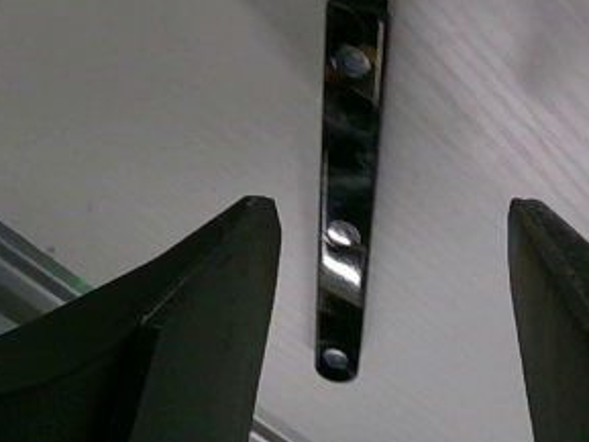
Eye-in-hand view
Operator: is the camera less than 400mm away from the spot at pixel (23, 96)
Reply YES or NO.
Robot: YES
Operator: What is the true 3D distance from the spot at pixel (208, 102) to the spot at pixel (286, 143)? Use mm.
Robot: approximately 19mm
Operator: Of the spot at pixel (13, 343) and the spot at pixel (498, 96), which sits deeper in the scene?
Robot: the spot at pixel (498, 96)
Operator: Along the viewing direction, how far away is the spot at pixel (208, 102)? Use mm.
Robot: approximately 178mm
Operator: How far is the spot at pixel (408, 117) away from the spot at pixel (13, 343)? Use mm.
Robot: approximately 100mm
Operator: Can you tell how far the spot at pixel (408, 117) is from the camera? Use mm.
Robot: approximately 166mm
